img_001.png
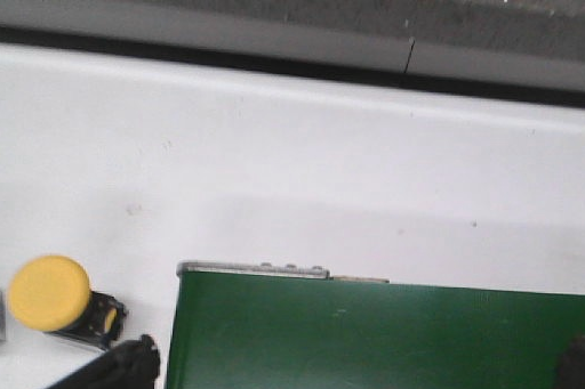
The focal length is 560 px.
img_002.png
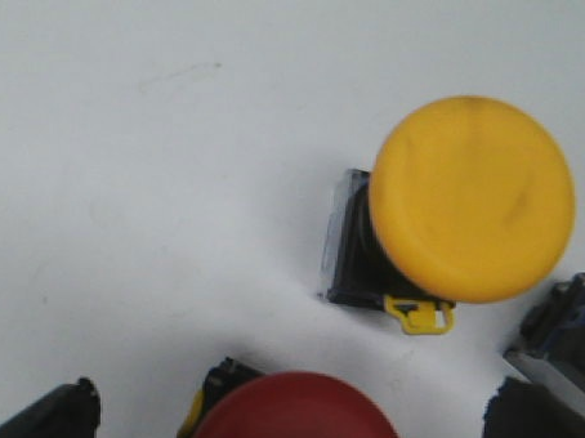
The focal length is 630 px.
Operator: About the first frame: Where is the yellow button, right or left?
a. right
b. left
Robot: b
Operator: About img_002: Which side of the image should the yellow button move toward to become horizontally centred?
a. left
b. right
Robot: a
